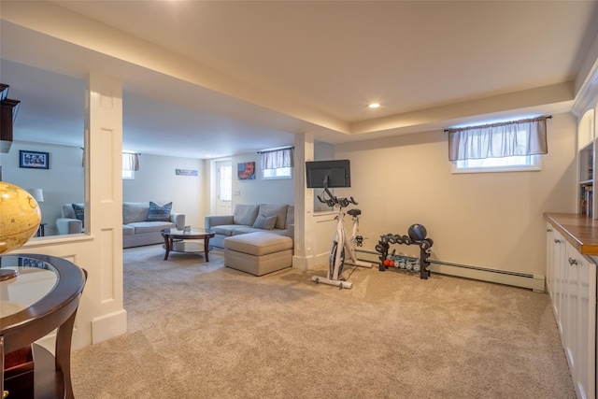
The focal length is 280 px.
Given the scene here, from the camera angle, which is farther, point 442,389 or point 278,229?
point 278,229

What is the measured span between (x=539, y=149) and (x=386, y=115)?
70.6 inches

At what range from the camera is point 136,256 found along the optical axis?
5.00m

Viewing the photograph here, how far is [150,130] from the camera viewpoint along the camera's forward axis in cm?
471

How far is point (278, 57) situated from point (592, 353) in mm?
2593

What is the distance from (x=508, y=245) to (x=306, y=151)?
288 cm

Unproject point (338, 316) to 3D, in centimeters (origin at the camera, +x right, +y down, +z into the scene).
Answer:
(37, 108, 262)

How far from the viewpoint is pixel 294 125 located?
3.76 m

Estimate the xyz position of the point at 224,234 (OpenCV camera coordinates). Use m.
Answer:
(-1.53, 0.71, 5.80)

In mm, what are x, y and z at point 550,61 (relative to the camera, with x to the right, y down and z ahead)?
(2064, -1134, 2314)

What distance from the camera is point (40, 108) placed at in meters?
3.56

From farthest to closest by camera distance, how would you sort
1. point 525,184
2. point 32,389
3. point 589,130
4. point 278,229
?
point 278,229 → point 525,184 → point 589,130 → point 32,389

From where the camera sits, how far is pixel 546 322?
2.47 metres

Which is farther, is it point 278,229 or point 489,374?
point 278,229

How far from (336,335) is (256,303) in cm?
99

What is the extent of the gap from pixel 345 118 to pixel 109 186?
10.1 feet

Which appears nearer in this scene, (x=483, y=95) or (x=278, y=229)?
(x=483, y=95)

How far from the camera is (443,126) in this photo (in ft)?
12.4

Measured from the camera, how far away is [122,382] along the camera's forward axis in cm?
170

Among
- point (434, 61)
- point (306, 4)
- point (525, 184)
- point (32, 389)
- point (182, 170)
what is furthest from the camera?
point (182, 170)

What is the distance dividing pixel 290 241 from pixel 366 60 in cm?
280

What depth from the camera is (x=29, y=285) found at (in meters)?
1.09

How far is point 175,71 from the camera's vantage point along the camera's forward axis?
7.38 feet
